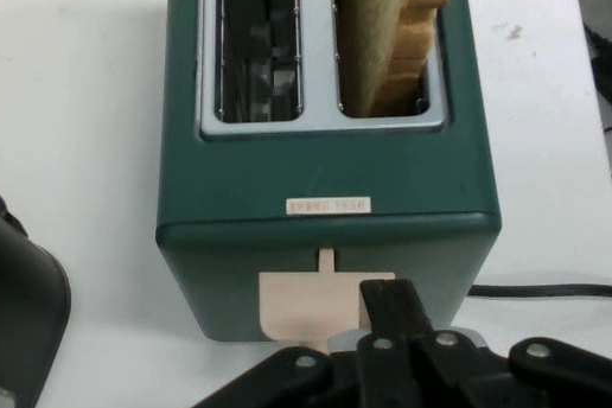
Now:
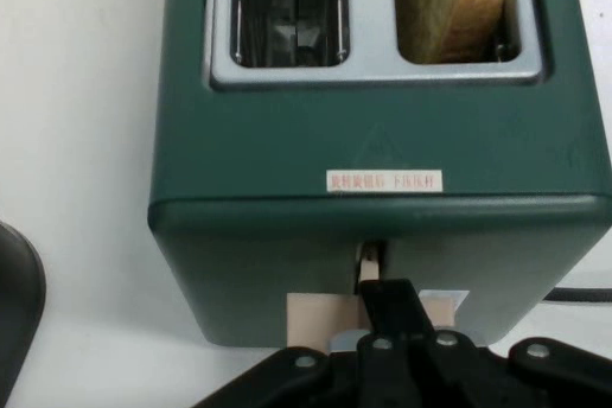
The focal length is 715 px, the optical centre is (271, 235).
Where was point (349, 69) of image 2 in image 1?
[303, 122]
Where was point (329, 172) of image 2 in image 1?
[288, 200]
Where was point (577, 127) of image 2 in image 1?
[469, 163]
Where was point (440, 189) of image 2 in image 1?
[369, 210]
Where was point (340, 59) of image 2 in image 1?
[299, 113]
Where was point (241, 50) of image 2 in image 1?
[223, 107]
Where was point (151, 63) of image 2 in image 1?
[154, 105]
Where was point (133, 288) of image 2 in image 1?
[143, 296]
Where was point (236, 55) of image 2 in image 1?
[220, 111]
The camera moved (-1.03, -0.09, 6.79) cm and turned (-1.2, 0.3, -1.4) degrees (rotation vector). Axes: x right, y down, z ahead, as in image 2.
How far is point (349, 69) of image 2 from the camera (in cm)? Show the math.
Match in image 1: (303, 122)
Lens distortion: small
With the camera's turn undone = (303, 122) rotated by (1.2, -0.3, 1.4) degrees = (302, 107)
Disparity in x = 302 - 349 = -47 px
Pixels from centre = 302 - 271 = 31 px
Depth = (focal length * move right - pixels from centre * move ahead) / disparity = (715 * (-1.03) - 31 * 6.79) / (-47) = (-736.45 - 210.49) / (-47) = -946.94 / (-47) = 20.1 cm
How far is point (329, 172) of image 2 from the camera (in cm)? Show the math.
Match in image 1: (288, 200)
Lens distortion: small
With the camera's turn undone = (288, 200) rotated by (1.2, -0.3, 1.4) degrees = (285, 185)
Disparity in x = 285 - 329 = -44 px
Pixels from centre = 285 - 271 = 14 px
Depth = (focal length * move right - pixels from centre * move ahead) / disparity = (715 * (-1.03) - 14 * 6.79) / (-44) = (-736.45 - 95.06) / (-44) = -831.51 / (-44) = 18.9 cm
